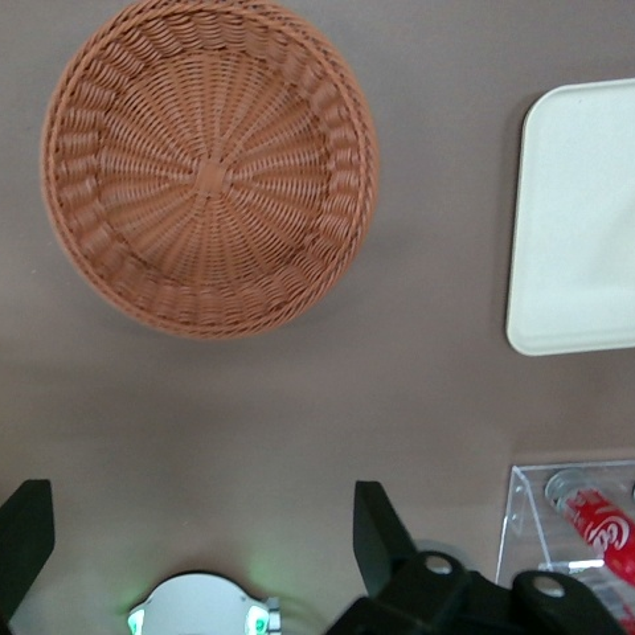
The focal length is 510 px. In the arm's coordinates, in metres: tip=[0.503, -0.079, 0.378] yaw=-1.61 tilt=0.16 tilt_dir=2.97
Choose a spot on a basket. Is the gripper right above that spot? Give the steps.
Basket: pixel (211, 167)
Spot straight below the gripper: (238, 258)
Error right in the image ≈ -0.025 m
Error up in the image ≈ 0.087 m
Image right, in the arm's axes = (cos(yaw), sin(yaw)) = (cos(-1.61), sin(-1.61)) = (-0.039, -0.999)
Image up, in the arm's axes = (-sin(yaw), cos(yaw)) = (0.999, -0.039)
Move = error right * image right + error up * image up = -0.025 * (-0.039, -0.999) + 0.087 * (0.999, -0.039) = (0.088, 0.022) m
Target = tip + move = (0.503, -0.079) + (0.088, 0.022) = (0.591, -0.057) m
Length of the move = sqrt(0.088^2 + 0.022^2) = 0.091 m
Lined up (within 0.02 m)? 0.091 >= 0.02, so no
